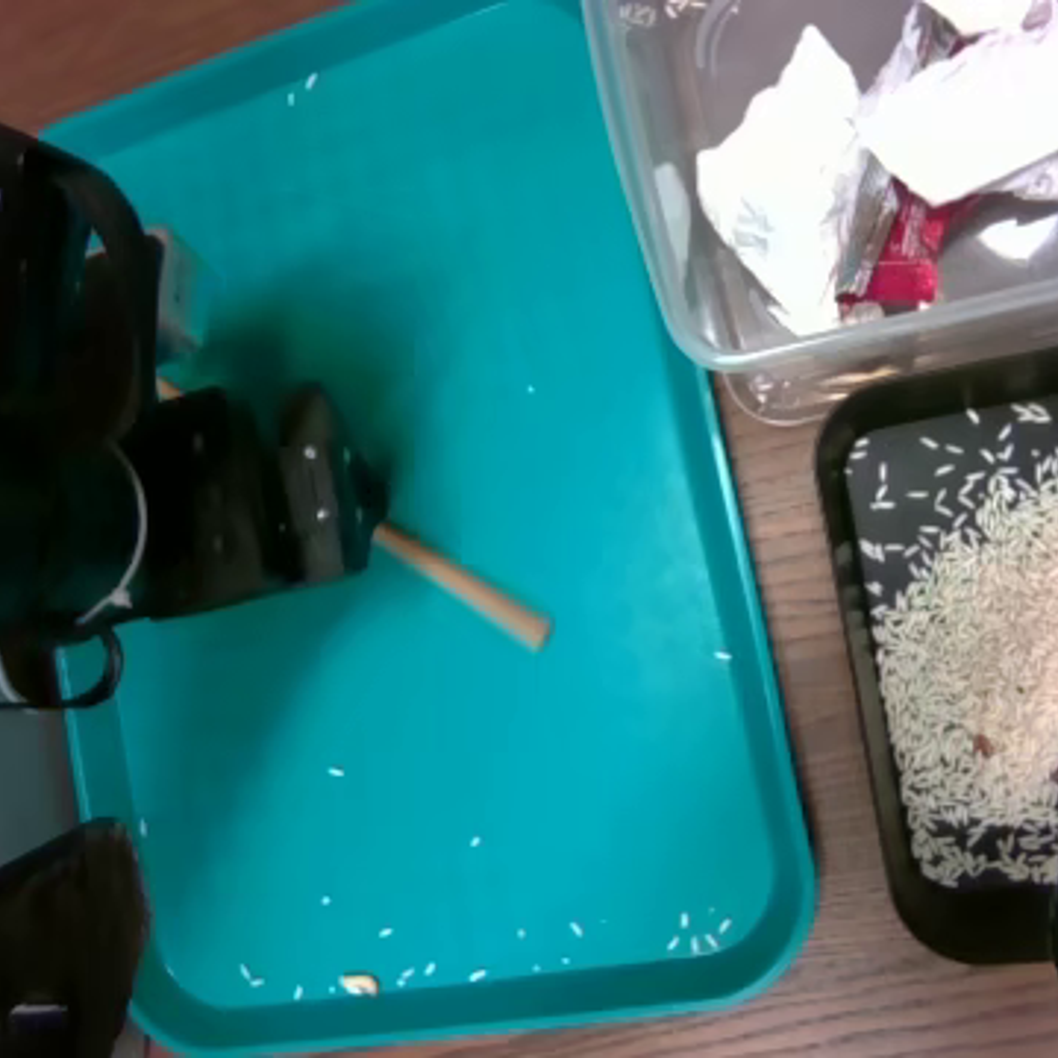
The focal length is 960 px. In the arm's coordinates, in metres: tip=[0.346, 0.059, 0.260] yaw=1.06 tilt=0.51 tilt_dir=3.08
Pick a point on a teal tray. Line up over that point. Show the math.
Teal tray: pixel (559, 797)
Where the gripper would land: (760, 641)
Gap right in the picture ≈ -0.078 m
Gap up in the picture ≈ -0.064 m
Picture right, in the arm's axes = (cos(yaw), sin(yaw)) = (cos(1.06), sin(1.06)) = (0.489, 0.872)
Picture up, in the arm's axes = (-sin(yaw), cos(yaw)) = (-0.872, 0.489)
Move = gap right × picture right + gap up × picture up = -0.078 × (0.489, 0.872) + (-0.064) × (-0.872, 0.489) = (0.018, -0.099) m
Target = tip + move = (0.346, 0.059) + (0.018, -0.099) = (0.364, -0.040) m
Distance to move = √(0.018² + (-0.099)²) = 0.101 m
Lined up before moving (within 0.02 m)? 0.101 ≥ 0.02, so no
